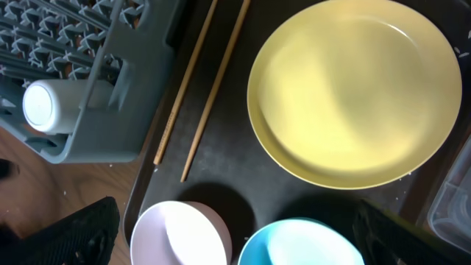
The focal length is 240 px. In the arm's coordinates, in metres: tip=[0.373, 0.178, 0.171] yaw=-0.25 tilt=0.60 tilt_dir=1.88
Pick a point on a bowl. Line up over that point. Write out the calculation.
Bowl: at (180, 236)
Spot straight below the gripper: (289, 175)
Gap right in the image ≈ -0.132 m
Gap up in the image ≈ -0.081 m
Image right, in the arm's axes = (cos(yaw), sin(yaw)) = (cos(-0.25), sin(-0.25)) = (0.969, -0.247)
Image up, in the arm's axes = (-sin(yaw), cos(yaw)) = (0.247, 0.969)
Move = gap right * image right + gap up * image up = -0.132 * (0.969, -0.247) + (-0.081) * (0.247, 0.969) = (-0.148, -0.046) m
Target = tip + move = (0.373, 0.178) + (-0.148, -0.046) = (0.225, 0.132) m
Length of the move = sqrt((-0.148)^2 + (-0.046)^2) = 0.155 m
Lined up to begin with (within 0.02 m)? 0.155 >= 0.02, so no
